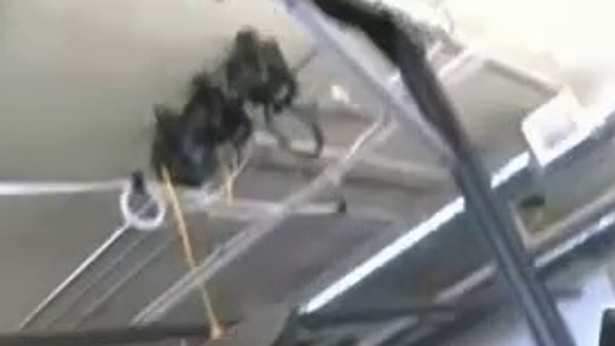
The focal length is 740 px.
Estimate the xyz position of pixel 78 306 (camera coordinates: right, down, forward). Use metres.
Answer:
(-1.248, 0.740, 4.141)

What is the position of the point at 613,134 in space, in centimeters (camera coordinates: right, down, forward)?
(174.7, -21.9, 401.3)

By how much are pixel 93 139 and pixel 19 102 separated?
365 millimetres

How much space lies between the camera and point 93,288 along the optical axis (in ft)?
13.16

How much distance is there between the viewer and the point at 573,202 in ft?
15.45

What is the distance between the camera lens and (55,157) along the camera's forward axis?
2.89m

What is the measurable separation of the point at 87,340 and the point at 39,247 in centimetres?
79.2

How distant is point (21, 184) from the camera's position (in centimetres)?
294.8

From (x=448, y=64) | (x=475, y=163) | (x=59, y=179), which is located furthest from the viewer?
(x=448, y=64)

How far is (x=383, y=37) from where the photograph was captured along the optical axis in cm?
93.5

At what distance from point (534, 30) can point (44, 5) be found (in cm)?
219.5

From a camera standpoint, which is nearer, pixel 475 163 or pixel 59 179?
pixel 475 163

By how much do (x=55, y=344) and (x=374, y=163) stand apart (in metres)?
1.84

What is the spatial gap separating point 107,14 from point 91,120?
541 mm

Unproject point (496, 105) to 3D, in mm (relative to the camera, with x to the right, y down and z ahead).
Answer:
(1035, -368, 3923)

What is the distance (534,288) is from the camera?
83.9 centimetres

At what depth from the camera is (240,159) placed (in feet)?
10.23

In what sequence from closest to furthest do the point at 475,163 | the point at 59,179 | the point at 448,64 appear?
the point at 475,163
the point at 59,179
the point at 448,64

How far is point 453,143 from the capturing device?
902mm

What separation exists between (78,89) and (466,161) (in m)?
1.99

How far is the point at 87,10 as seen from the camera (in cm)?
232.3
